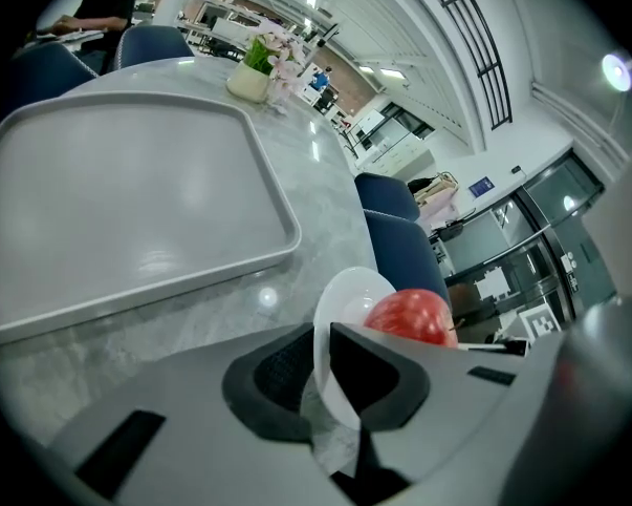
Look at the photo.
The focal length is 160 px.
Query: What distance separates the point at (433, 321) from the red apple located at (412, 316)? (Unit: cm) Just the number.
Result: 1.4
